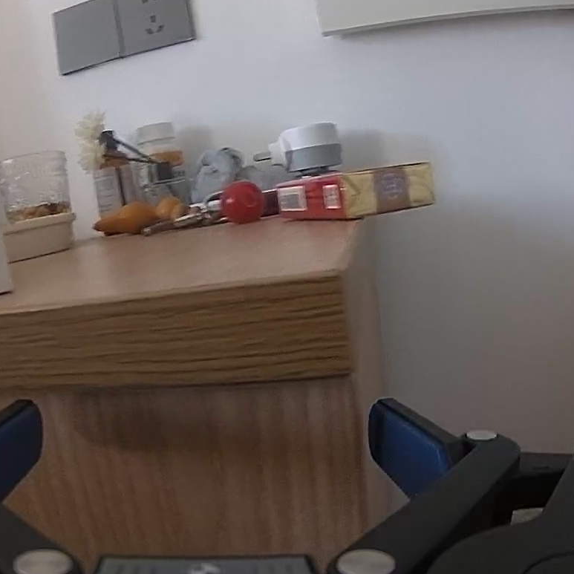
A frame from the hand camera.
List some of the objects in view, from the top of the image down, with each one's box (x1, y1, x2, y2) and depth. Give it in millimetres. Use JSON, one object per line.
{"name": "red and yellow box", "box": [276, 163, 435, 220], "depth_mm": 243}
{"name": "red ball", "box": [221, 180, 265, 224], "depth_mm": 363}

